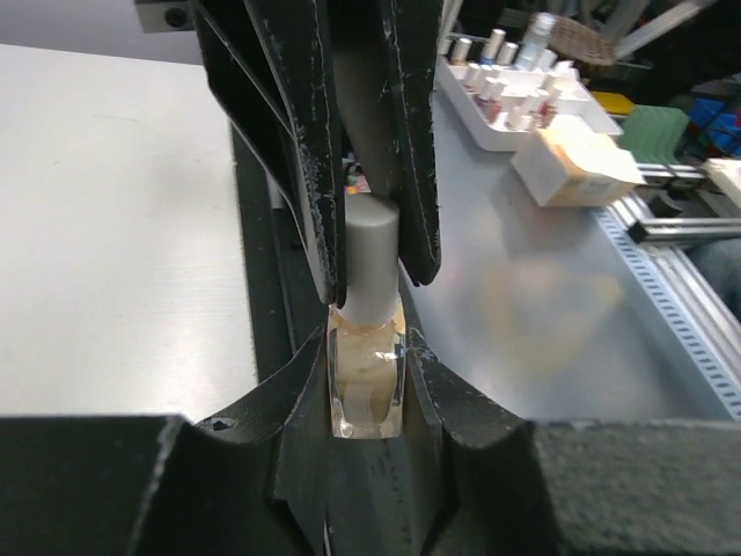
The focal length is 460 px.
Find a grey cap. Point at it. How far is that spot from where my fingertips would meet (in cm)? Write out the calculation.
Where the fingertips would meet: pixel (368, 337), depth ≈ 14.9 cm
Grey cap: pixel (372, 214), depth ≈ 10.2 cm
Ahead = object depth − fingertip depth = 10.2 − 14.9 = -4.7 cm
Right of the fingertips ≈ 0.1 cm
Down from the fingertips ≈ -3.3 cm
Distance = √(ahead² + right² + down²) = √((-4.7)² + 0.1² + (-3.3)²) = 5.7 cm
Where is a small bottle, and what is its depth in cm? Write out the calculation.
Location: (366, 330)
Opposite edges: (329, 316), (403, 316)
Size in the image = 403 − 329 = 74 px
Actual size ≈ 1.9 cm
Depth = focal length × actual size / size in the image = 460 × 1.9 / 74 = 11.8 cm
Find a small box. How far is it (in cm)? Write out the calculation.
Location: (570, 168)
Opposite edges: (514, 167), (636, 167)
Size in the image = 636 − 514 = 122 px
Actual size ≈ 16.4 cm
Depth = focal length × actual size / size in the image = 460 × 16.4 / 122 = 61.8 cm
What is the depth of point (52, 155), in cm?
47.7
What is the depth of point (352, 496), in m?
0.351
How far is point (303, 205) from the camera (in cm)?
11.1
